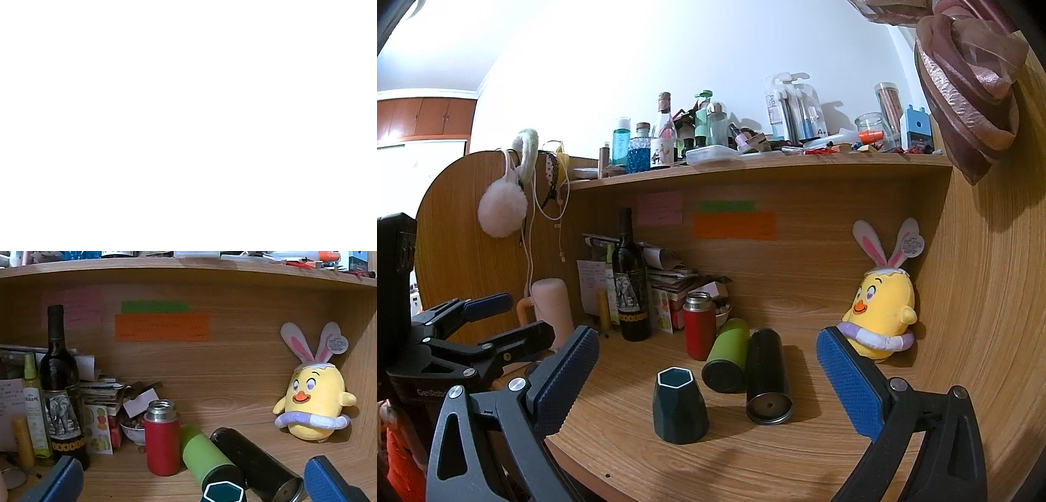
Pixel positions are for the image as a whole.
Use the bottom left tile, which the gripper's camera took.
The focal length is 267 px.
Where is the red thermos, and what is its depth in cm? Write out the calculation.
Pixel: (161, 444)
Edges: (145, 439), (180, 436)
Span in the image = √((180 − 145)² + (439 − 436)²) = 35 px
True span ≈ 6.1 cm
Distance from the camera = focal length × true span ÷ span in the image = 267 × 6.1 ÷ 35 = 46.5 cm
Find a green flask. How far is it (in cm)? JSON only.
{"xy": [205, 460], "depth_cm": 40.1}
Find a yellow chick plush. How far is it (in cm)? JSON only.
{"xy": [314, 401], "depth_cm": 52.6}
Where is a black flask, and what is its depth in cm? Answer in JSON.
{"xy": [255, 469], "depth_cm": 38.5}
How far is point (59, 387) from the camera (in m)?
0.393
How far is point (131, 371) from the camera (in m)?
0.601
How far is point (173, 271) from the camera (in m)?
0.384
